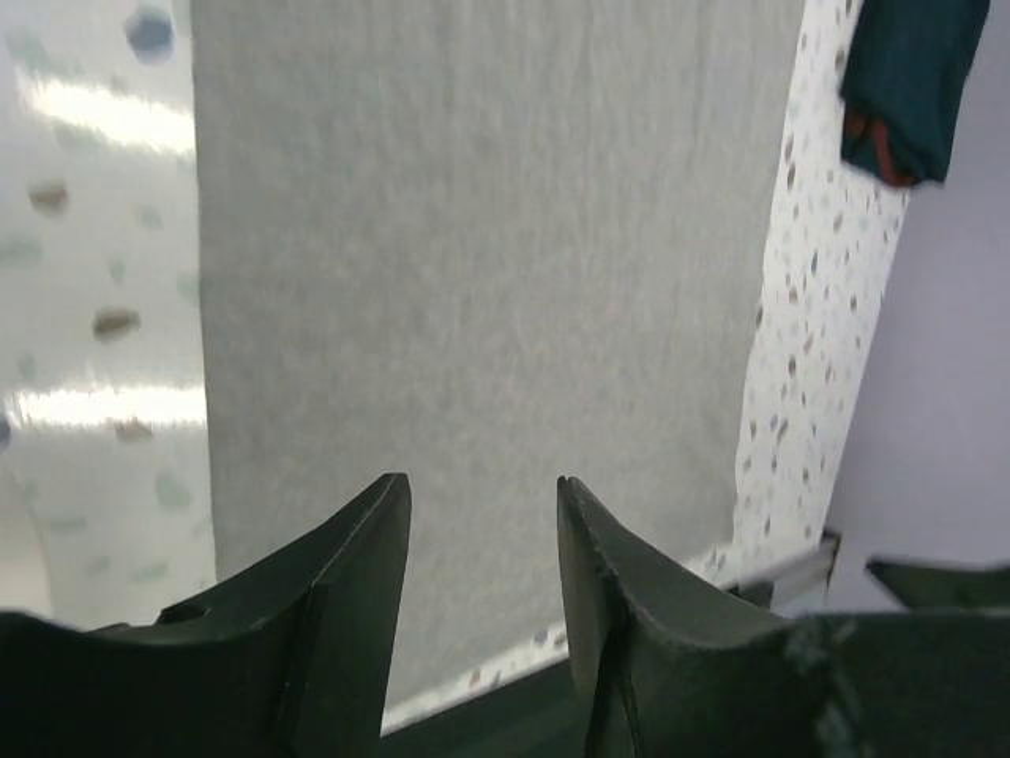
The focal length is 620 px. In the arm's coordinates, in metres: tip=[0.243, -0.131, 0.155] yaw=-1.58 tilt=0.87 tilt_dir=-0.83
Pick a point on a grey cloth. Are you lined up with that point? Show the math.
Grey cloth: pixel (485, 213)
Going straight down, the gripper lands at: (255, 363)
Error right in the picture ≈ 0.120 m
Error up in the picture ≈ 0.059 m
Picture right, in the arm's axes = (cos(yaw), sin(yaw)) = (cos(-1.58), sin(-1.58)) = (-0.009, -1.000)
Picture up, in the arm's axes = (-sin(yaw), cos(yaw)) = (1.000, -0.009)
Move = error right × picture right + error up × picture up = 0.120 × (-0.009, -1.000) + 0.059 × (1.000, -0.009) = (0.058, -0.121) m
Target = tip + move = (0.243, -0.131) + (0.058, -0.121) = (0.301, -0.252) m
Distance to move = √(0.058² + (-0.121)²) = 0.134 m
Lined up (within 0.02 m)? 0.134 ≥ 0.02, so no
